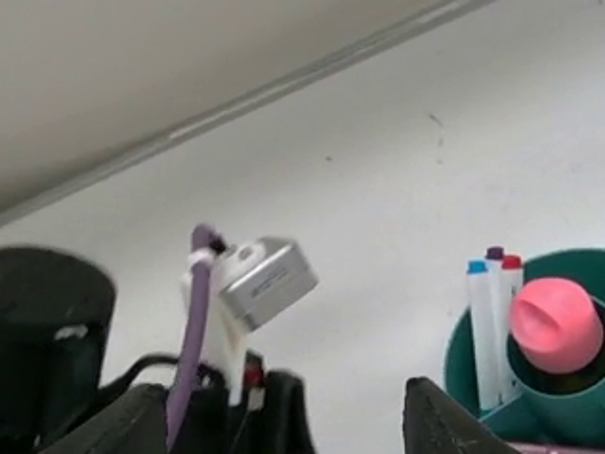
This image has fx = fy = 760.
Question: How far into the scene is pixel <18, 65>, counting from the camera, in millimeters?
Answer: The depth is 822 mm.

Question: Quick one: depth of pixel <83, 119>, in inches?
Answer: 35.2 in.

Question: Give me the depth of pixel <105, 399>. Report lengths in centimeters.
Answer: The depth is 29.2 cm.

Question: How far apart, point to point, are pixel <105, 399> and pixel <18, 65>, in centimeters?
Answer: 62.3 cm

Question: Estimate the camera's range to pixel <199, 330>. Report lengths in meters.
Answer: I'd say 0.298 m.

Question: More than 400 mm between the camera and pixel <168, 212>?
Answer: yep

